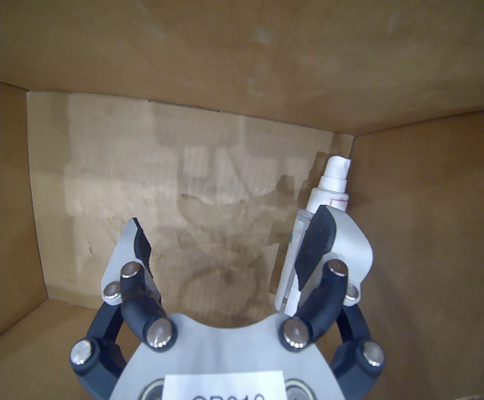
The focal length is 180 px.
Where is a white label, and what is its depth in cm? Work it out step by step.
Position in the image: (225, 386)
Edge pixels: (163, 385), (284, 385)
Size in the image = 284 - 163 = 121 px
Real size ~ 3.2 cm
Depth = focal length * real size / size in the image = 180 * 3.2 / 121 = 4.8 cm
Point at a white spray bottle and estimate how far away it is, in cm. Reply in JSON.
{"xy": [328, 190], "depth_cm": 13.8}
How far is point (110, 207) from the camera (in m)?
0.164
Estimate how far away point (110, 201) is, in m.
0.162
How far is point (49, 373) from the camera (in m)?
0.125
